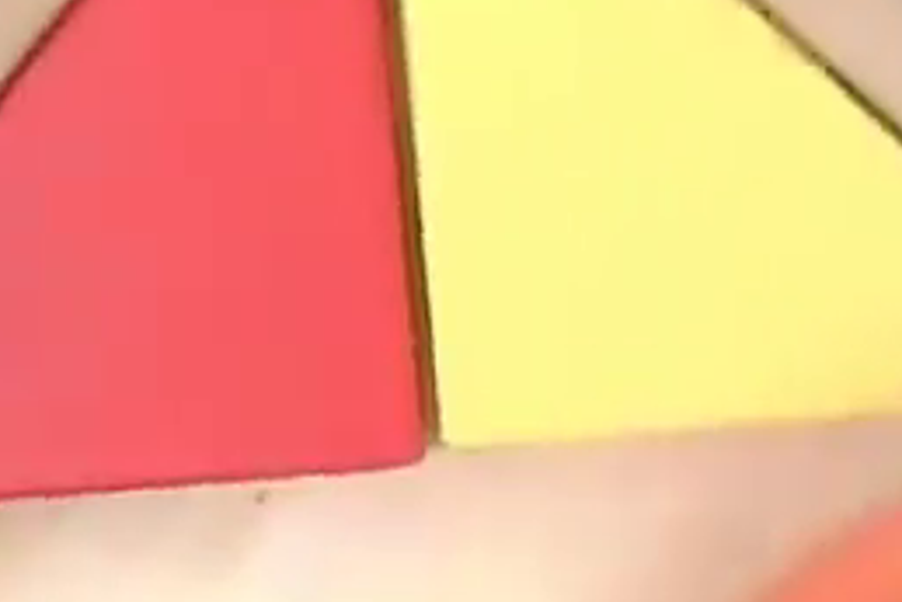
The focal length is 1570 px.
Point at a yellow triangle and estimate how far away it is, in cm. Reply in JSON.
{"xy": [677, 231], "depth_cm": 14.5}
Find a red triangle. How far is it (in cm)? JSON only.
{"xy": [141, 283], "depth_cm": 14.2}
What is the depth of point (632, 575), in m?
0.160
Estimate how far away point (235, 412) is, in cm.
14.5
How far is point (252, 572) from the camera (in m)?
0.156
